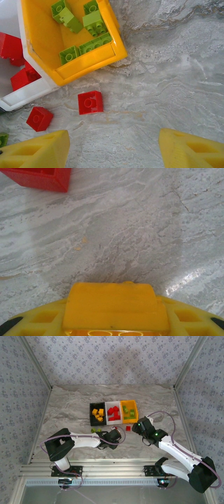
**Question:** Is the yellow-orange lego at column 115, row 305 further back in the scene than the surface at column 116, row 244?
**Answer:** No.

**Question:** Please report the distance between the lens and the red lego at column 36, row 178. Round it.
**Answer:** Approx. 0.07m.

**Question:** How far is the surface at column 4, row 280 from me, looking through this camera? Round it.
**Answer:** Approx. 0.09m.

